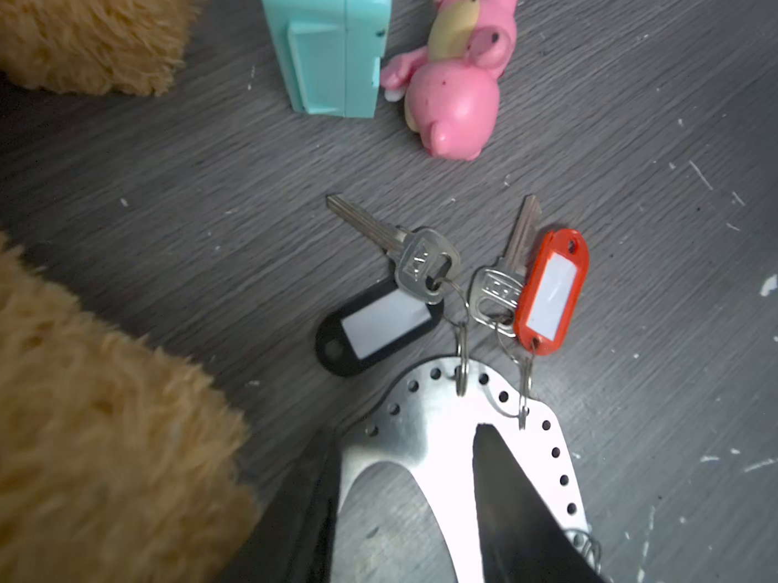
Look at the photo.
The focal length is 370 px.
Input: If the black fob and the red tag @ column 551, row 288 traded places in a tray, with the black fob moving to where the red tag @ column 551, row 288 is, which way in the image would the black fob move, left or right?
A) left
B) right
Output: B
Input: To move the black fob onto the spot of the red tag @ column 551, row 288 by the shortest path, which way does it go in the image, right or left?
A) left
B) right
Output: B
